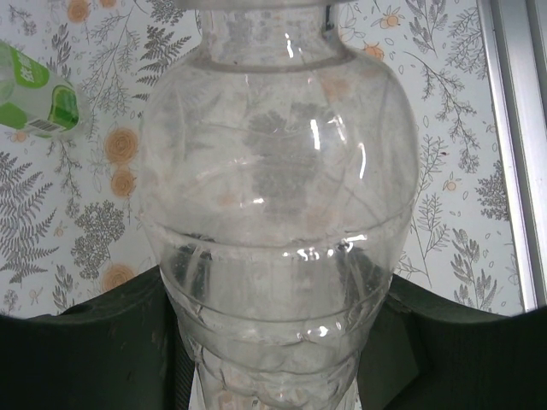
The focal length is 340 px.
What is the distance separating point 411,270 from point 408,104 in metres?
0.155

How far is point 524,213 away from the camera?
292mm

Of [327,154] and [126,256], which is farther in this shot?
[126,256]

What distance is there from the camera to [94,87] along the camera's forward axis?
1.226 ft

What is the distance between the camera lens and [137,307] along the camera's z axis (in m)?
0.076

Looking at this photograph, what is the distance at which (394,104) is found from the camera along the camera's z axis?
31.4cm

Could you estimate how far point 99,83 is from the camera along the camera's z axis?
0.373 meters

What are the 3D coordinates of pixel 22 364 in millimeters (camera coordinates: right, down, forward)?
(-32, 20, 43)

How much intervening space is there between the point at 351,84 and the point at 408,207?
0.424 ft

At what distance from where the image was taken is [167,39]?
36.4 cm

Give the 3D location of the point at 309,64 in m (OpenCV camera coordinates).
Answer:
(0.039, -0.140, 0.331)

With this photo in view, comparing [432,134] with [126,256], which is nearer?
[432,134]

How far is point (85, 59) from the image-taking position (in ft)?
1.244

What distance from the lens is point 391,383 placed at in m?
0.086

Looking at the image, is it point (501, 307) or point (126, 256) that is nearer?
point (501, 307)

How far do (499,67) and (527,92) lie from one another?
33 mm

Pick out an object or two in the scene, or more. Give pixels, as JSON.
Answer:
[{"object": "plain clear bottle", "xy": [279, 196]}]

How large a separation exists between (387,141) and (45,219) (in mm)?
371
